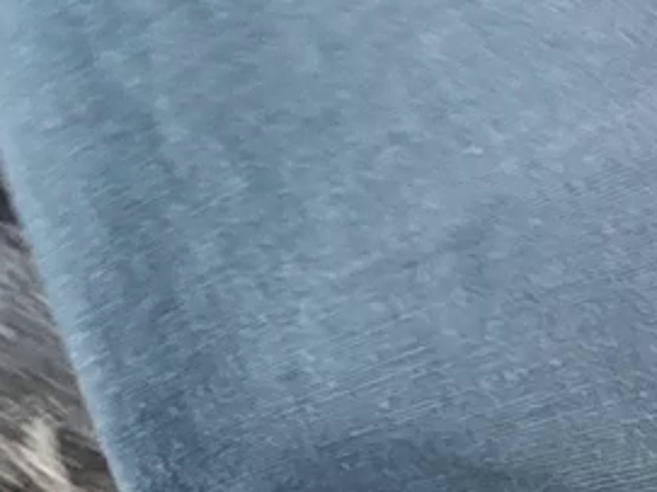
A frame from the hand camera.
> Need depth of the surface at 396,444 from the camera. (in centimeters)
11.3
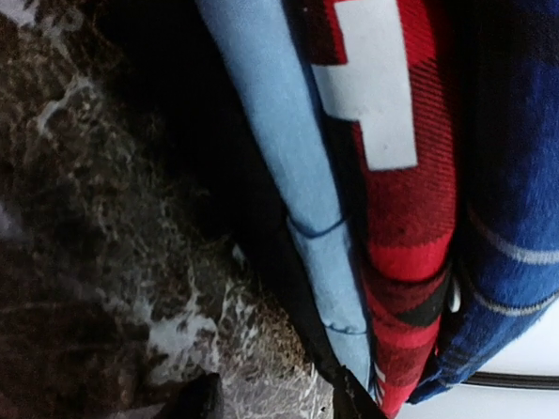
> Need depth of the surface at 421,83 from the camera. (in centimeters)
4.5
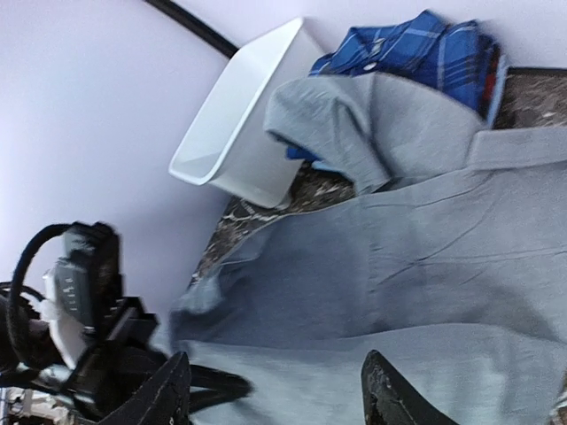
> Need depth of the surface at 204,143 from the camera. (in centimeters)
66.4
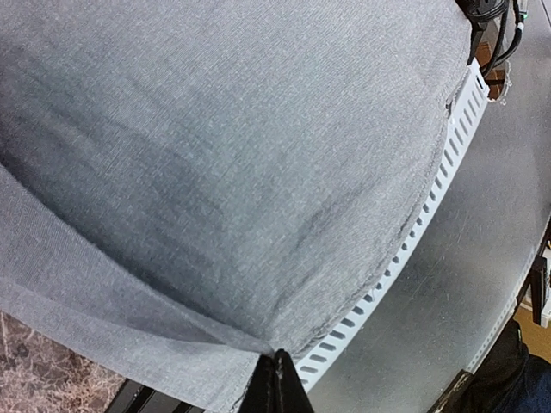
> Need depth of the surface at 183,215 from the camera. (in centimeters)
12.5
